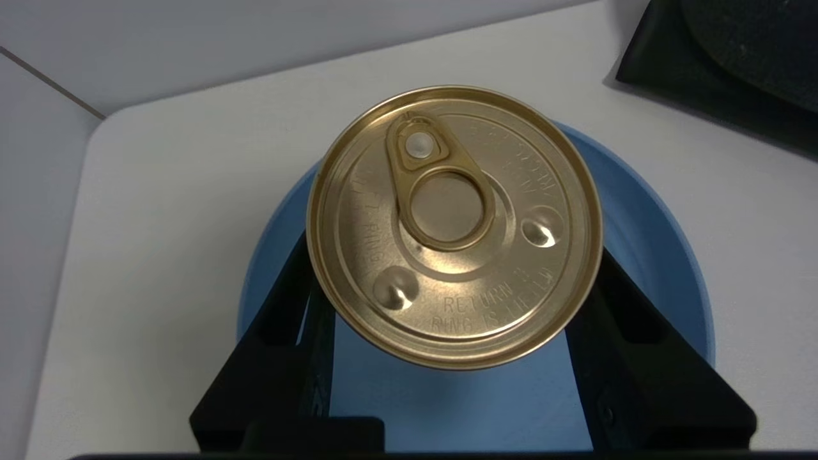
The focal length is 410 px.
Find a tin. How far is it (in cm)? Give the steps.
Position in the image: (455, 213)
Edge pixels: (307, 227), (601, 227)
Apparent size = 601 − 307 = 294 px
Physical size ≈ 6.8 cm
Depth = focal length × physical size ÷ apparent size = 410 × 6.8 ÷ 294 = 9.5 cm
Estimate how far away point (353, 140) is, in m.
0.10
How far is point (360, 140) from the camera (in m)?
0.10
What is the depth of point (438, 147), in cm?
9.8
